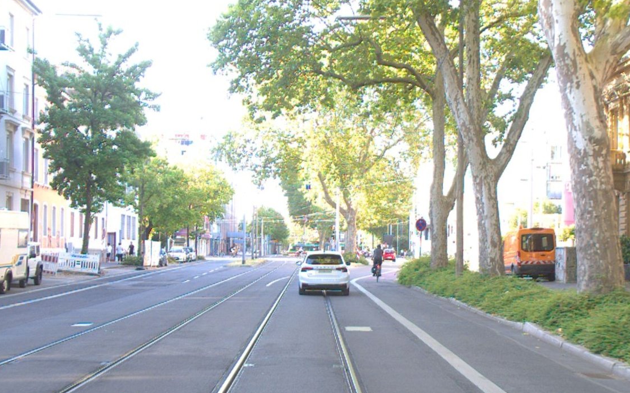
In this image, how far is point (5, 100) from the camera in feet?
163

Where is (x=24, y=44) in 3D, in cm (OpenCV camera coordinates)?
(-1750, -868, 5578)

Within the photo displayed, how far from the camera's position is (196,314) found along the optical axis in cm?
2056

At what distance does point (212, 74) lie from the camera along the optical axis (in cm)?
4188

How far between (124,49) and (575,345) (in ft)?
135

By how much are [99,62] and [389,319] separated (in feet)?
125

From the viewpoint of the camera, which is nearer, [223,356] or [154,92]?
[223,356]

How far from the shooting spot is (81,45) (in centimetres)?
5341

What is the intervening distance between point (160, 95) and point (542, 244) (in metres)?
23.3

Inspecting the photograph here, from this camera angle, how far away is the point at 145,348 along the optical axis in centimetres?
1344

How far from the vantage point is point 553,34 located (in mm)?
17667

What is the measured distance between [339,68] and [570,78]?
2506 cm

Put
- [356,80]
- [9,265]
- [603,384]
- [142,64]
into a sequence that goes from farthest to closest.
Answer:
[142,64] > [356,80] > [9,265] > [603,384]

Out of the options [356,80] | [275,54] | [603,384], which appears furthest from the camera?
[356,80]

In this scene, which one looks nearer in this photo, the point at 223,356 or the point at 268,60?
the point at 223,356

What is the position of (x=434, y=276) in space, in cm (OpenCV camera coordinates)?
(454, 290, 3447)

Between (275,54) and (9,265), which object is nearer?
(9,265)

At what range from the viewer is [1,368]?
11292mm

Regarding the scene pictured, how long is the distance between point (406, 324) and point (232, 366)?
23.2 feet

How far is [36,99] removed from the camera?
58928mm

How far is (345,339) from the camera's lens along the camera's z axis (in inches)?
601

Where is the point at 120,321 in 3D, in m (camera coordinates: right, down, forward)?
(-3.94, 2.42, 18.50)

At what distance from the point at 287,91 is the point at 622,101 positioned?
16.9 meters
